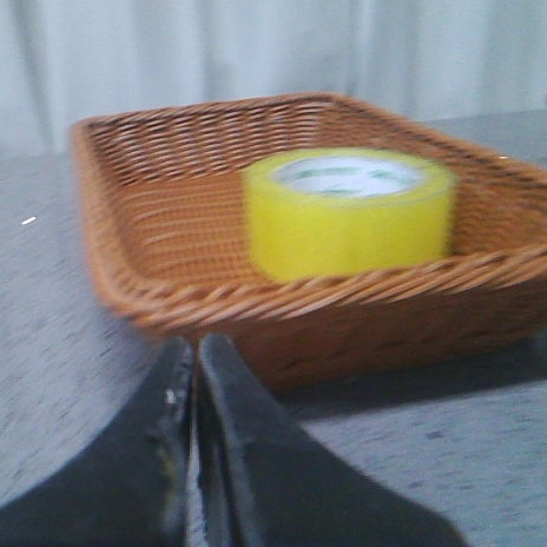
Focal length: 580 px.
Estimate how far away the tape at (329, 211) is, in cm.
28.9
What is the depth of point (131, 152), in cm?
48.0
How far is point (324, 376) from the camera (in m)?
0.244
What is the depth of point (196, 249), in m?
0.364
